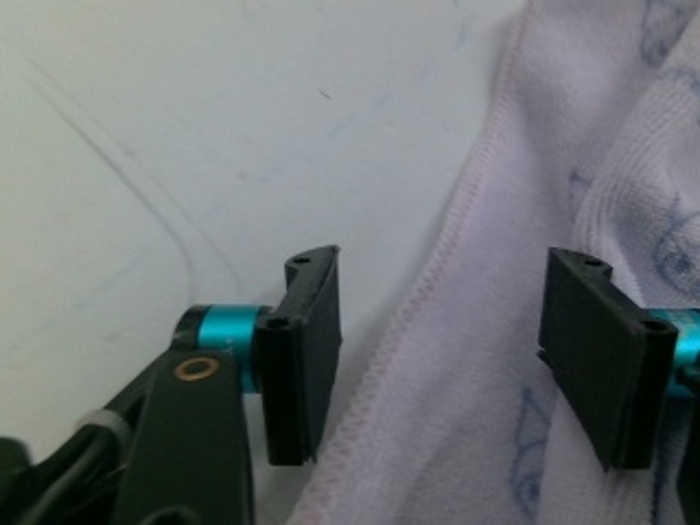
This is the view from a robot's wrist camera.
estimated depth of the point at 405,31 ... 16.4 cm
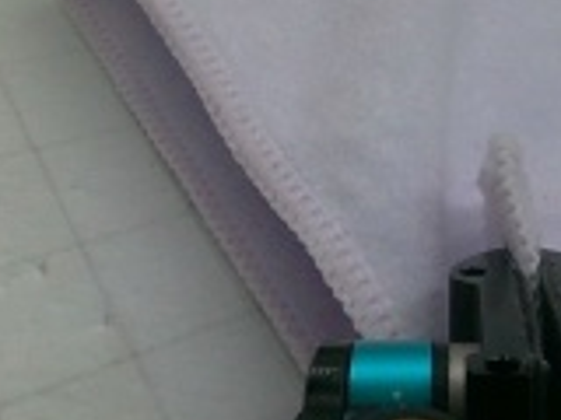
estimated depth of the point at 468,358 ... 7.8 cm
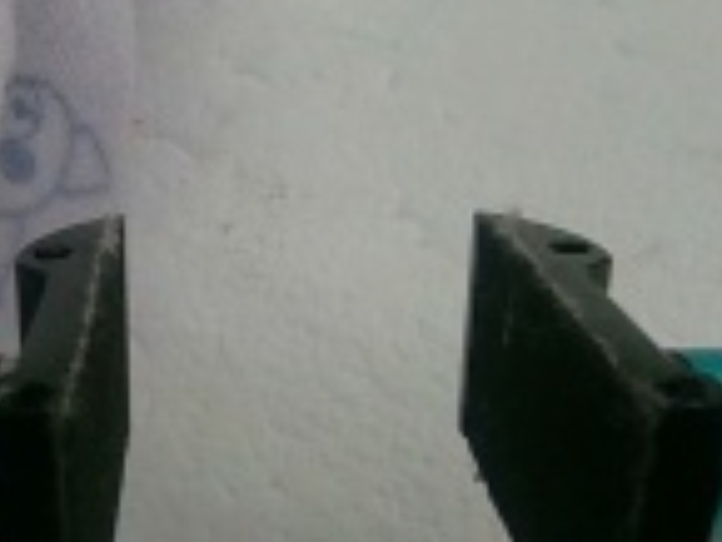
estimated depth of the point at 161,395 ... 15.3 cm
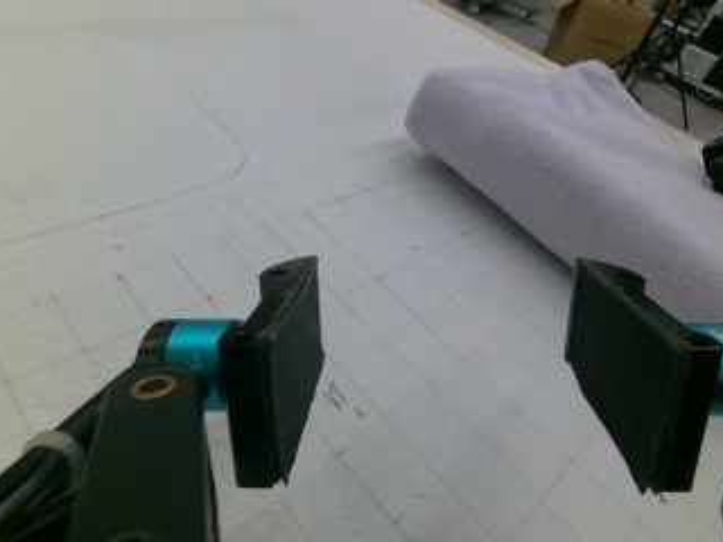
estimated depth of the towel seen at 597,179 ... 20.9 cm
